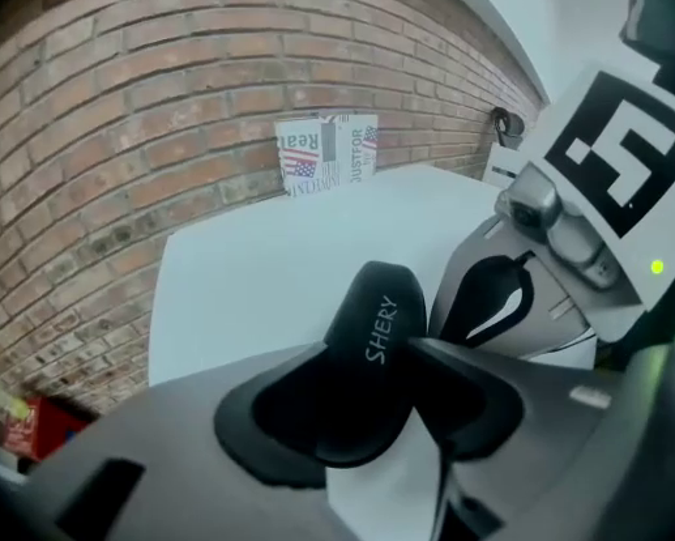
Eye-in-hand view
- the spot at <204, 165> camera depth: 13 in
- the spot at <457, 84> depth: 20 in
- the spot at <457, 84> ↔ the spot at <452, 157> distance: 13 in
